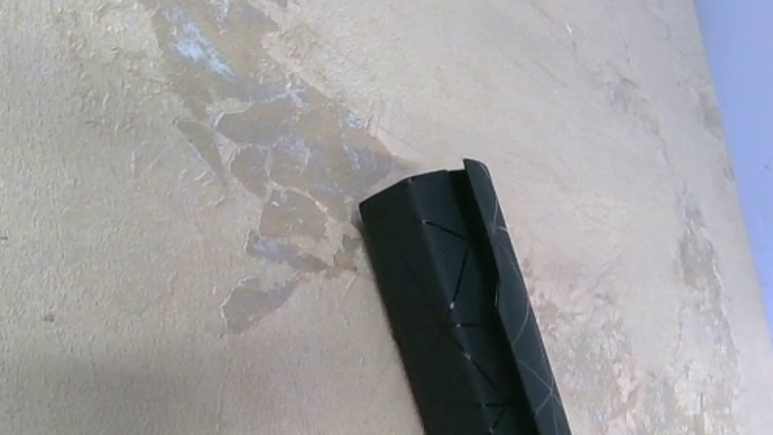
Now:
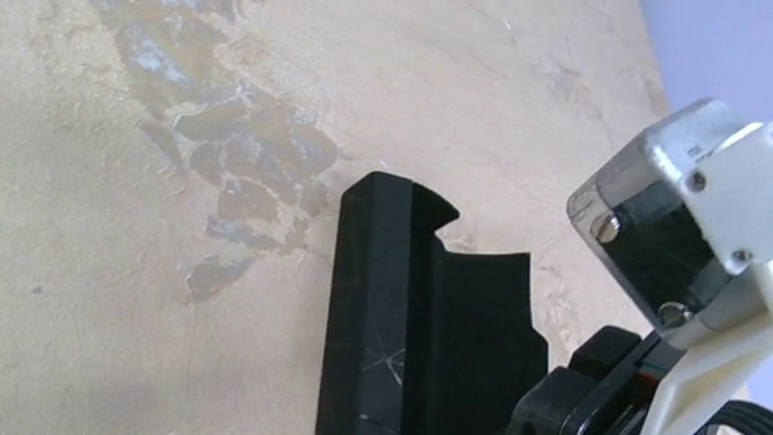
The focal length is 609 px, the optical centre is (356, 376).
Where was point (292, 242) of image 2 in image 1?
[340, 263]
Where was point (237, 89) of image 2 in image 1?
[287, 86]
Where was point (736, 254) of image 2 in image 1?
out of view
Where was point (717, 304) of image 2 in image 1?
moved
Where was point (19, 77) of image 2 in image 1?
[39, 60]
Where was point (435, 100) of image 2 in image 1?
[494, 107]
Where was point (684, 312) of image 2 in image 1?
moved
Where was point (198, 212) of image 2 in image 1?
[239, 227]
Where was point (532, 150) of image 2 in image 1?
[590, 165]
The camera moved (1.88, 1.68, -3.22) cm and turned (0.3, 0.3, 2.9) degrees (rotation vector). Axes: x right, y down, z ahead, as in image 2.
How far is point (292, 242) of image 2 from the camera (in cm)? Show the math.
Match in image 1: (340, 263)
Lens distortion: small
Corrected for the turn = (340, 263) rotated by (-0.3, -0.3, -2.9) degrees = (331, 267)
Shift in x = 331 - 292 = 39 px
Pixels from centre = 331 - 356 = -25 px
Depth = (focal length · move right - pixels from centre · move ahead) / shift = (609 · 1.88 - (-25) · (-3.22)) / 39 = (1144.92 - 80.5) / 39 = 1064.42 / 39 = 27.3 cm
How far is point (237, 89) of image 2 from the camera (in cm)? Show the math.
Match in image 1: (287, 86)
Lens distortion: small
Corrected for the turn = (287, 86) rotated by (-0.3, -0.3, -2.9) degrees = (269, 94)
Shift in x = 269 - 237 = 32 px
Pixels from centre = 269 - 356 = -87 px
Depth = (focal length · move right - pixels from centre · move ahead) / shift = (609 · 1.88 - (-87) · (-3.22)) / 32 = (1144.92 - 280.14) / 32 = 864.78 / 32 = 27.0 cm
